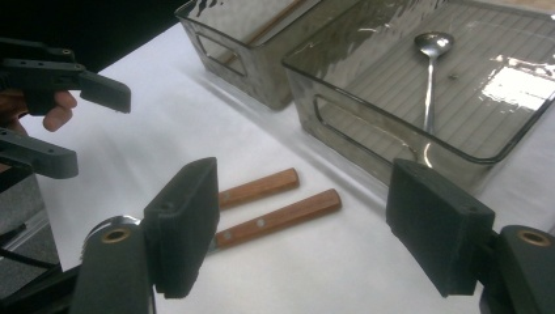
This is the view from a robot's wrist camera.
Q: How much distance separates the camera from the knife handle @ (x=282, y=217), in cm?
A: 21.2 cm
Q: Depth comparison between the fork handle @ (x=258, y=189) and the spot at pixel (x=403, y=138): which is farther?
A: the fork handle @ (x=258, y=189)
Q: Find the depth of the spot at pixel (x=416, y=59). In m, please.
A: 0.288 m
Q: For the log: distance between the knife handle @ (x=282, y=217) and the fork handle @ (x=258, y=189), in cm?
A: 3.3 cm
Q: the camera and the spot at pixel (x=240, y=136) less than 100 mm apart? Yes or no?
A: no
